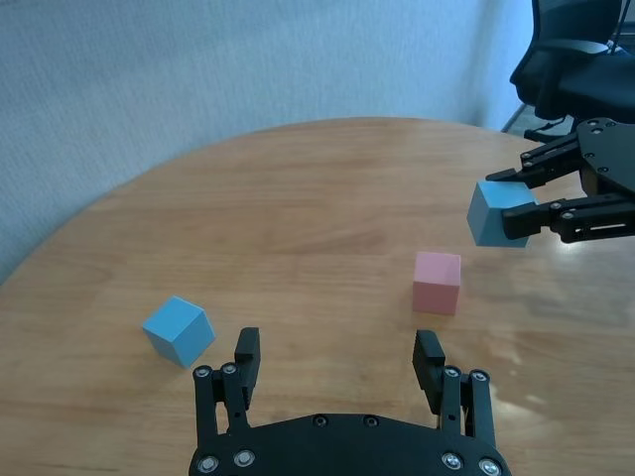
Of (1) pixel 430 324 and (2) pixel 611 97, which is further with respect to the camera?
(2) pixel 611 97

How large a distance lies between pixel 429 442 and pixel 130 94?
1.635 ft

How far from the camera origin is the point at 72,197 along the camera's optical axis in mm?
448

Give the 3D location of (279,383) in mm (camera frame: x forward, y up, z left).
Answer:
(243, -88, 21)

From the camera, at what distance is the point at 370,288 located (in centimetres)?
29.9

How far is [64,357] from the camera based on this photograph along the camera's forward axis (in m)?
0.280

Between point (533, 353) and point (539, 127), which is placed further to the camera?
point (539, 127)

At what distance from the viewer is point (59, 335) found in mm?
298

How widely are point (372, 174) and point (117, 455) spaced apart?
0.342 meters

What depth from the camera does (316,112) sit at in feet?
2.498

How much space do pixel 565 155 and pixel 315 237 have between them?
0.658 feet

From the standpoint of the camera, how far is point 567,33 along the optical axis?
4.945 ft

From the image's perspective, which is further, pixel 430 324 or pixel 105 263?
pixel 105 263

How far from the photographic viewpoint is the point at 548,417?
208mm

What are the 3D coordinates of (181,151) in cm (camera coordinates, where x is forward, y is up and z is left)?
(54.5, 12.8, 18.5)

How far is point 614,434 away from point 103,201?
50.2 centimetres

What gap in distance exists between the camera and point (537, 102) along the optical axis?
149.4 centimetres

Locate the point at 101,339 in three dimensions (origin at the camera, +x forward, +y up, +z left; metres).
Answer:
(0.290, -0.073, 0.158)

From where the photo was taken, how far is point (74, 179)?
0.444 metres

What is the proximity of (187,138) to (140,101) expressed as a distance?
0.082m

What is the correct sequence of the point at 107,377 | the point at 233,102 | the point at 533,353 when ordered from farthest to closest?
the point at 233,102
the point at 107,377
the point at 533,353

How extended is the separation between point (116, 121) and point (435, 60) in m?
0.976

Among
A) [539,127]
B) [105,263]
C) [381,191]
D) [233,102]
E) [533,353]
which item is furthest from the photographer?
[539,127]
